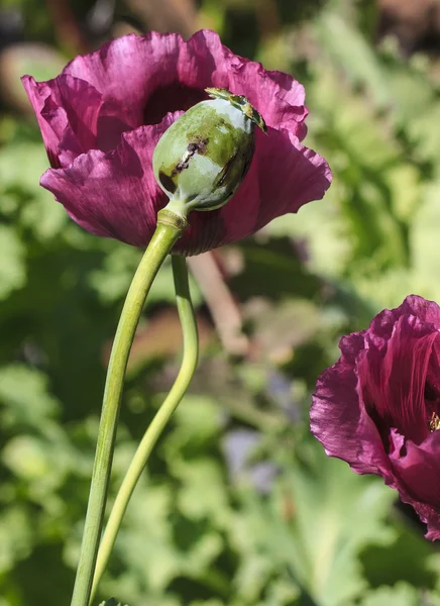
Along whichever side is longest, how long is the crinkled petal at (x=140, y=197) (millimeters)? approx. 91 millimeters
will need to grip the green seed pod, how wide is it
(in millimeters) approx. 27 millimeters
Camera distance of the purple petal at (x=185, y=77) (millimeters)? approx. 497 millimeters
